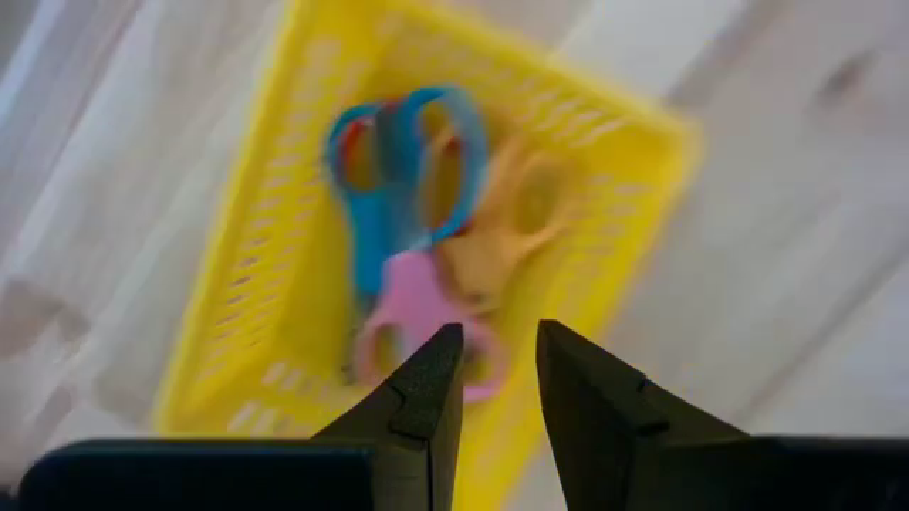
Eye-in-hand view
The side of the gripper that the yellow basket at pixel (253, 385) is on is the left.
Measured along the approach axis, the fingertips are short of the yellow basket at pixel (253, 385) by 6 cm.
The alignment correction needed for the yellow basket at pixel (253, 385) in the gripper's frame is 9 cm to the left and 6 cm down.
